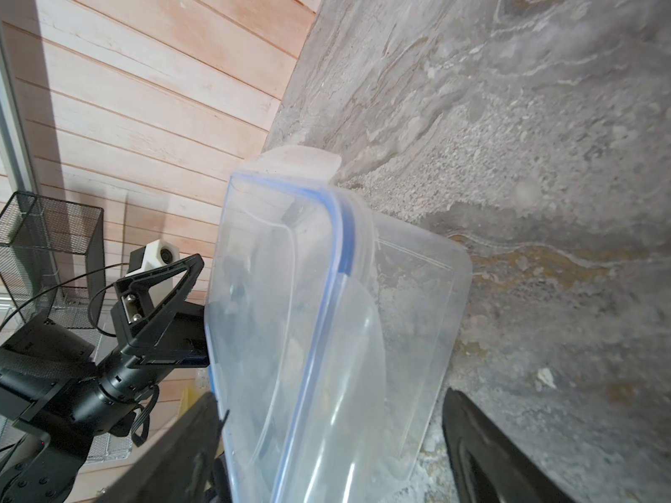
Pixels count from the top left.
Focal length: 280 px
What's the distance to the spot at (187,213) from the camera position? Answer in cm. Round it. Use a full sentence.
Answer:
In this image, the depth of the spot at (187,213) is roughly 69 centimeters.
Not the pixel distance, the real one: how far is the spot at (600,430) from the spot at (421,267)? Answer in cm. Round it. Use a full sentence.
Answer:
The spot at (600,430) and the spot at (421,267) sit about 10 centimeters from each other.
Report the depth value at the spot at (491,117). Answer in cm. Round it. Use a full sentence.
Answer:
The depth of the spot at (491,117) is 15 centimeters.
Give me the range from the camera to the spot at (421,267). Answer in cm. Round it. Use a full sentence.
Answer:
Measured from the camera, the spot at (421,267) is 18 centimeters away.
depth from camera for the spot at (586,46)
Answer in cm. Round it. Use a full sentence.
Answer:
The distance from the camera to the spot at (586,46) is 12 centimeters.
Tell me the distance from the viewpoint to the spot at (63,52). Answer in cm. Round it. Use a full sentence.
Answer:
From the lens, the spot at (63,52) is about 42 centimeters away.
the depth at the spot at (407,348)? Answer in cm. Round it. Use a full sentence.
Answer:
The distance between the camera and the spot at (407,348) comes out to 18 centimeters.
